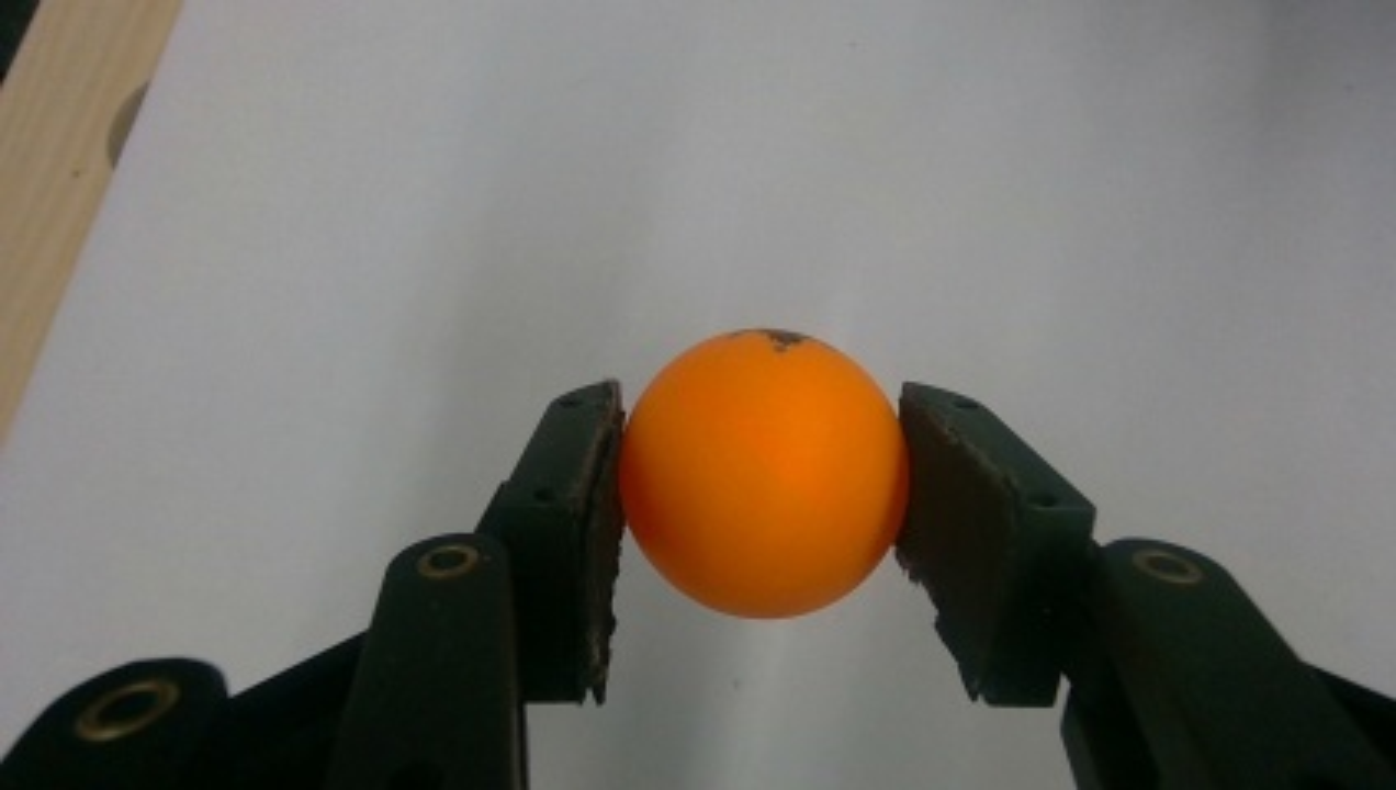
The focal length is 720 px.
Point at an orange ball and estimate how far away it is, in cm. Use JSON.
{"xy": [762, 449], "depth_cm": 7.7}
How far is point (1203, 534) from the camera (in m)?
0.178
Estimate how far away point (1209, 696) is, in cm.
5.0
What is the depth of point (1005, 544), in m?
0.068
